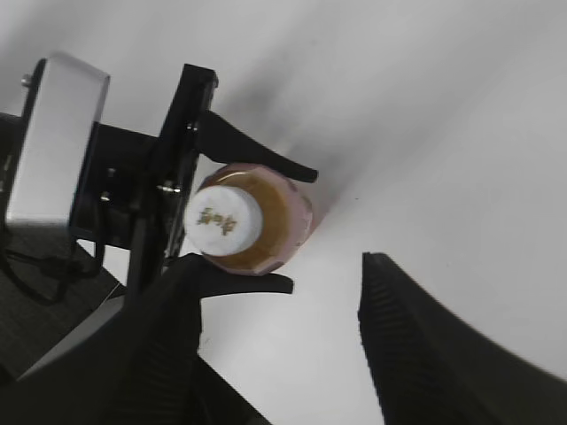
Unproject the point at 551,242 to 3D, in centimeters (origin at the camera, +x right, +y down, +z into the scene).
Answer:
(21.9, 3.8, 36.0)

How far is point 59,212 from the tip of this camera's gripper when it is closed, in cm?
9.4

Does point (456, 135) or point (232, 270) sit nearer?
point (232, 270)

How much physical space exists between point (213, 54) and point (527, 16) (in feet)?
0.909

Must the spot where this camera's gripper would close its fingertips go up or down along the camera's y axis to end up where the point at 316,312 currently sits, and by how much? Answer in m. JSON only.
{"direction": "down", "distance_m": 0.079}

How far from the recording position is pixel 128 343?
0.077 m

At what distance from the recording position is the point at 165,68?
0.419 metres

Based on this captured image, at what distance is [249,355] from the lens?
15.59 inches

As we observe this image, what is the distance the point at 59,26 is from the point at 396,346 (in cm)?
47.2

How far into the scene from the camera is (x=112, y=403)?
0.062 metres

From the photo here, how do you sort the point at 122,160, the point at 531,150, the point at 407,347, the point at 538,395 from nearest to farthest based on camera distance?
1. the point at 538,395
2. the point at 407,347
3. the point at 122,160
4. the point at 531,150

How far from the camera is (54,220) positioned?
16.2 centimetres

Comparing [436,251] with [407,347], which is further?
[436,251]

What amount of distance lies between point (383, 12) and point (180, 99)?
236 mm

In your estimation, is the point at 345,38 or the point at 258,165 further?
the point at 345,38

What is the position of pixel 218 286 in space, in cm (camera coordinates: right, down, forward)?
(-3.6, 4.8, 23.4)

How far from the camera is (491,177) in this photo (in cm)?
37.0

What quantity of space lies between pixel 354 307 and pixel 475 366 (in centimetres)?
32.3

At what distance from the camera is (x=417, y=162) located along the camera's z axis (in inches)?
14.94

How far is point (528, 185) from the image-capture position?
36.5 centimetres

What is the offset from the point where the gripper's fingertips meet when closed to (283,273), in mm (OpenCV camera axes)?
(0, 44, 273)

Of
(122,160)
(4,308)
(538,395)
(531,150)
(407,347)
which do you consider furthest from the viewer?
(4,308)

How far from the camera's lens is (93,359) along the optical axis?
73mm

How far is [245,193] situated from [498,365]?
4.97 inches

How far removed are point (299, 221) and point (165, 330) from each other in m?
0.144

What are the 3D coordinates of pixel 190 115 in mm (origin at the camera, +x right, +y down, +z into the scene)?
(-52, -45, 241)

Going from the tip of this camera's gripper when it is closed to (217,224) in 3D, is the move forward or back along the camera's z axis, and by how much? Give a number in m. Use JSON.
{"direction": "forward", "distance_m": 0.052}
